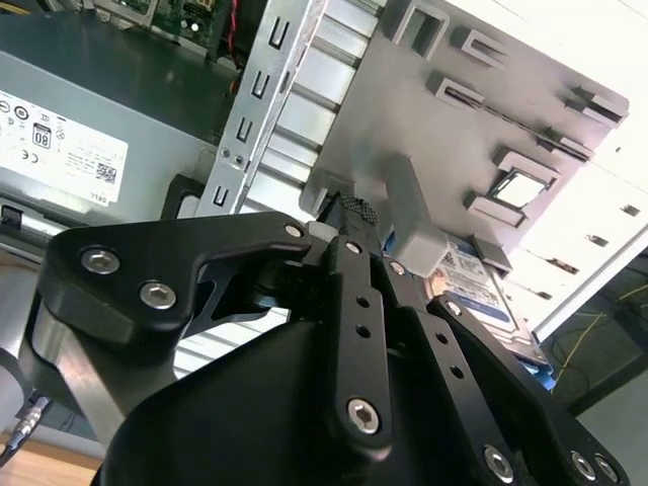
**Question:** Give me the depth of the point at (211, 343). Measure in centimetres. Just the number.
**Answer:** 50.4

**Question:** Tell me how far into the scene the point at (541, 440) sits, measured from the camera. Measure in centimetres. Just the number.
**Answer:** 8.7

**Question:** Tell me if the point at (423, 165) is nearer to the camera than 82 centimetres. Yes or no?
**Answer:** yes

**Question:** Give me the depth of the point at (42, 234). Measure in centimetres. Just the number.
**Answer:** 22.4

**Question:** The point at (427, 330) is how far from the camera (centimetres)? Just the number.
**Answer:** 9.7

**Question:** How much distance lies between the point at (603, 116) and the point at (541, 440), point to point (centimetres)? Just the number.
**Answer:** 31.5

